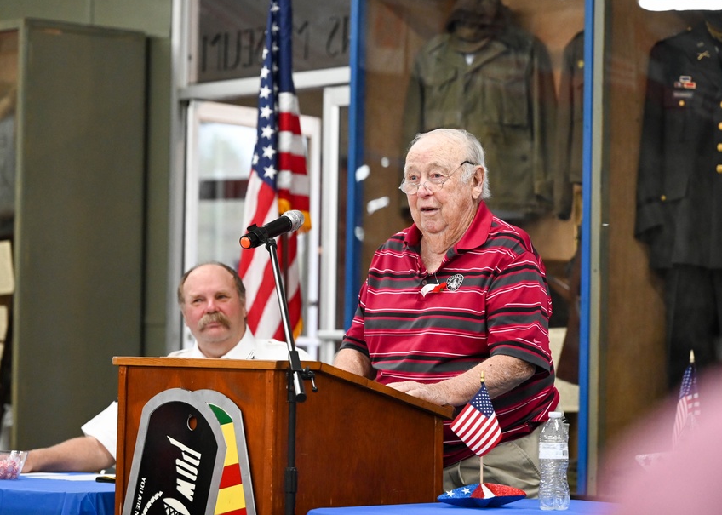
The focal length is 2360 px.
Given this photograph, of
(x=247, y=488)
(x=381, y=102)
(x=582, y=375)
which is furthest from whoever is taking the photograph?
(x=381, y=102)

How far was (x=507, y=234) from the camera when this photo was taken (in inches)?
228

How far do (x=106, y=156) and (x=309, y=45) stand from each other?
1.22 metres

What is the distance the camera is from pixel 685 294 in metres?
9.28

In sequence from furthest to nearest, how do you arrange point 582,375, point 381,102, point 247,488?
point 381,102
point 582,375
point 247,488

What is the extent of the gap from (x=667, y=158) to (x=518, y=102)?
3.83 ft

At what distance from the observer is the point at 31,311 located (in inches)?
450

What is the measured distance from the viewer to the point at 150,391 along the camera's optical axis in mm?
4937

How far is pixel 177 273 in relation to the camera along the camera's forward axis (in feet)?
40.8

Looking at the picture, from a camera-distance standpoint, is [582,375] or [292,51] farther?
[292,51]

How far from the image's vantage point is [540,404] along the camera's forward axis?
5650 millimetres

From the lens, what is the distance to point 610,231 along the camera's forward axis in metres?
9.07

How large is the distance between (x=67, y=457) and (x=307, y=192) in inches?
148

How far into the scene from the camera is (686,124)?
30.5 feet

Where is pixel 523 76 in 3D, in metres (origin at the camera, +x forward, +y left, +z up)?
(10.38, -0.71, 0.80)

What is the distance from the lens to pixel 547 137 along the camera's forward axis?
33.5 ft

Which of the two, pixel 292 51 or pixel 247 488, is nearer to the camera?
pixel 247 488

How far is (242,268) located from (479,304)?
4671 mm

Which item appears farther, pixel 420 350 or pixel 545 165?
pixel 545 165

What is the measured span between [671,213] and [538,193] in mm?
1024

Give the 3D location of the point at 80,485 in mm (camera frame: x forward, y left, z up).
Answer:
(5690, 678, -551)

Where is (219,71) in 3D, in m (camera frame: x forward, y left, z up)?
(12.44, 0.75, 0.98)

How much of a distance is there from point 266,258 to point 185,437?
5.51m
